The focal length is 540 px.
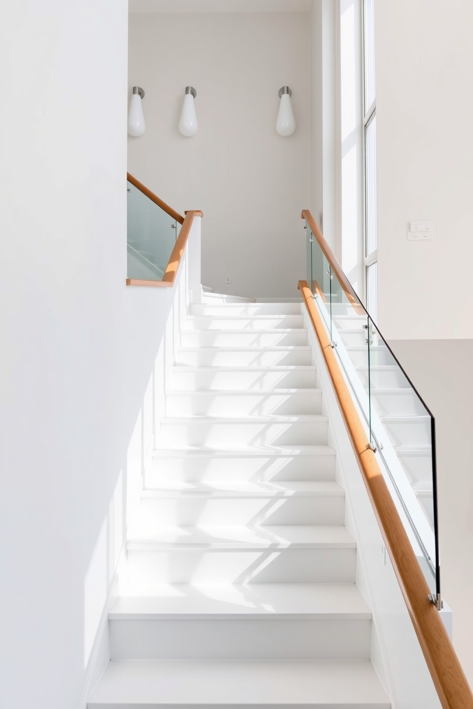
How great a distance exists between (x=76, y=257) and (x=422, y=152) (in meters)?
3.58

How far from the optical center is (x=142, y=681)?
7.25ft

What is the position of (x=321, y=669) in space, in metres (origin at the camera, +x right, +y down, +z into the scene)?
(0.36, 1.33, 2.28)

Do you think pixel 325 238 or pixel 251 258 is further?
pixel 251 258

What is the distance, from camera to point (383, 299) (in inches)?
181

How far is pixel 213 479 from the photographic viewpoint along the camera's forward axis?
3.26 metres

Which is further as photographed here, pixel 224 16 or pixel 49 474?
pixel 224 16

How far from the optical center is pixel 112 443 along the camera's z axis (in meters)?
2.52

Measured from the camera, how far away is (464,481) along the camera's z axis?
4.77 meters

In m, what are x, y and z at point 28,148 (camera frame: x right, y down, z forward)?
(-0.63, -0.63, 1.65)

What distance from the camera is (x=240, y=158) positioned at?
24.1 ft

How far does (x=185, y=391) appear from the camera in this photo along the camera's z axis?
3.85m

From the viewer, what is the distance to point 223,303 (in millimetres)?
5676

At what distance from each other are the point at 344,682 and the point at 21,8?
2.63 m

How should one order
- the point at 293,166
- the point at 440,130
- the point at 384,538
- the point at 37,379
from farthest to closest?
1. the point at 293,166
2. the point at 440,130
3. the point at 384,538
4. the point at 37,379

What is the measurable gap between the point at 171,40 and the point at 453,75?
436cm

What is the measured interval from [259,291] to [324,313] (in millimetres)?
3279

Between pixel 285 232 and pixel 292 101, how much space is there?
5.73ft

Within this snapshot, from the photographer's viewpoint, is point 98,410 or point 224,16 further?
point 224,16

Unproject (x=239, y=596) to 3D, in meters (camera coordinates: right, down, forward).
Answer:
(0.01, 1.13, 2.53)

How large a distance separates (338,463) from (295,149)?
17.5ft

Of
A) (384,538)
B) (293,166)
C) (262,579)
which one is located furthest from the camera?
(293,166)

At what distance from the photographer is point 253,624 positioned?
7.78 ft
